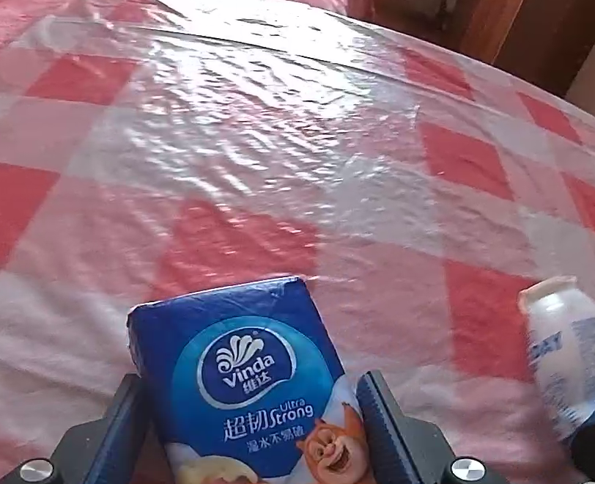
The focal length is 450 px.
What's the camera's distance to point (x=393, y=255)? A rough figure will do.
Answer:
19 centimetres
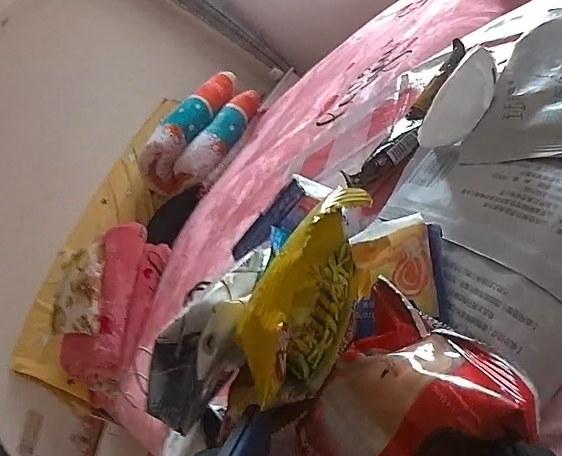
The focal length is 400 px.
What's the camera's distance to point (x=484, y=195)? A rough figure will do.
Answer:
14 centimetres
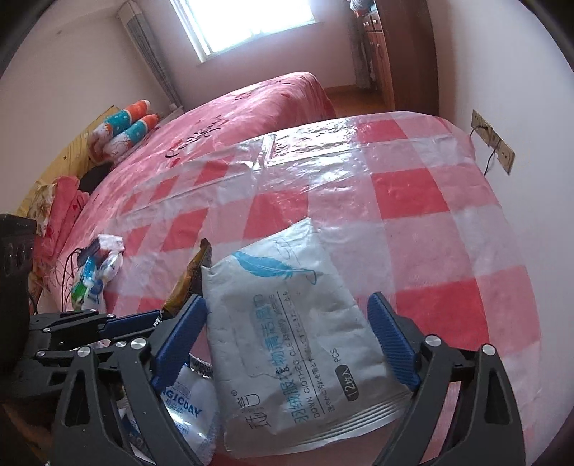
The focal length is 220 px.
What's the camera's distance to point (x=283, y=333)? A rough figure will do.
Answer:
10 centimetres
